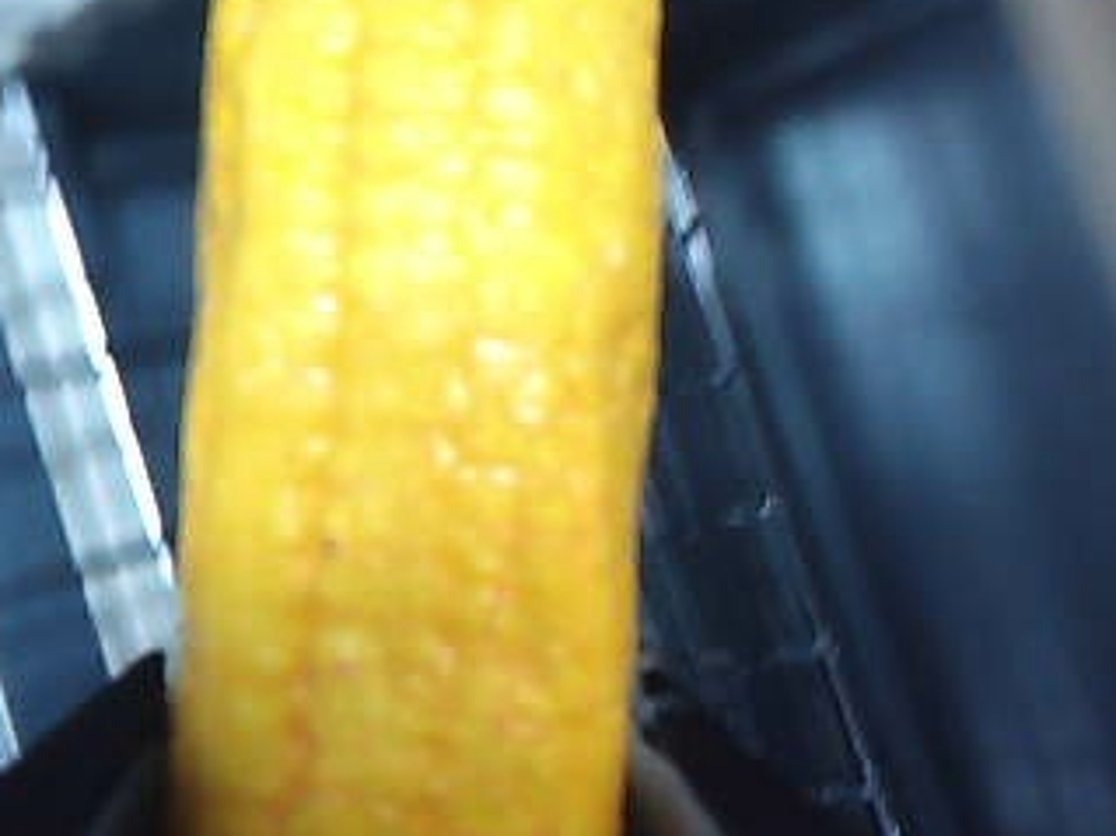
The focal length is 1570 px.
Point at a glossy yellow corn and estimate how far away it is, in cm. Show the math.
Location: (428, 187)
Edges: (186, 412), (643, 447)
Size in the image = √((643 - 186)² + (447 - 412)²) = 458 px
Physical size ≈ 3.1 cm
Distance from the camera = focal length × physical size / size in the image = 1570 × 3.1 / 458 = 10.6 cm
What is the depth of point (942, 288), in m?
0.341
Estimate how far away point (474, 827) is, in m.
0.099
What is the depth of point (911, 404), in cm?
35.0
